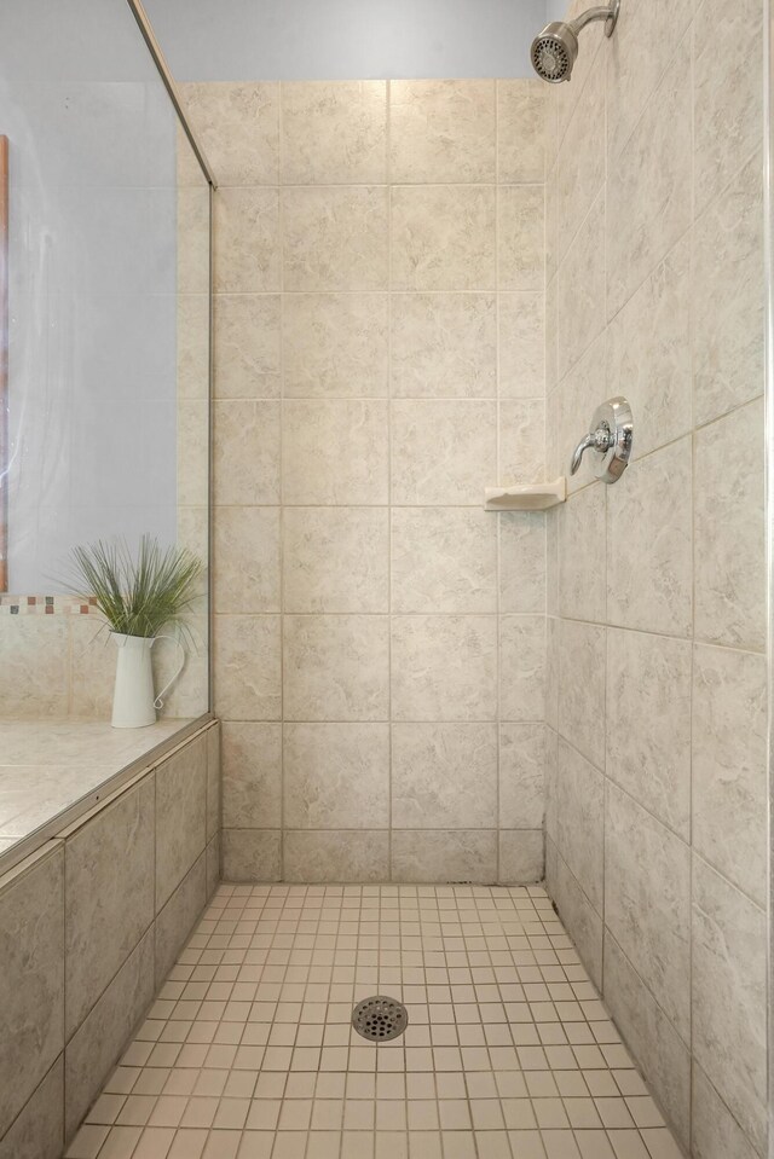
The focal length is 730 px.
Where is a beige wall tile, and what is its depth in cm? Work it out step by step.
Location: (729, 296)
Edge pixels: (715, 417), (756, 156)
Apparent size = sqrt((756 - 715)^2 + (417 - 156)^2) = 264 px
Actual size ≈ 37.7 cm
Depth = focal length * actual size / apparent size = 730 * 37.7 / 264 = 104.2 cm
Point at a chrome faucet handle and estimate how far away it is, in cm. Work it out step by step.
Location: (607, 441)
Edge pixels: (596, 476), (622, 398)
Apparent size = sqrt((622 - 596)^2 + (476 - 398)^2) = 82 px
Actual size ≈ 16.0 cm
Depth = focal length * actual size / apparent size = 730 * 16.0 / 82 = 142.4 cm
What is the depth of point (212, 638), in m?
1.951
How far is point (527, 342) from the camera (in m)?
1.931
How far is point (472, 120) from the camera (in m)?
1.930
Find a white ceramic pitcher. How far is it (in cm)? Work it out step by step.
Location: (138, 682)
Edge pixels: (132, 728), (144, 636)
Apparent size = sqrt((144 - 132)^2 + (728 - 636)^2) = 93 px
Actual size ≈ 22.1 cm
Depth = focal length * actual size / apparent size = 730 * 22.1 / 93 = 173.5 cm
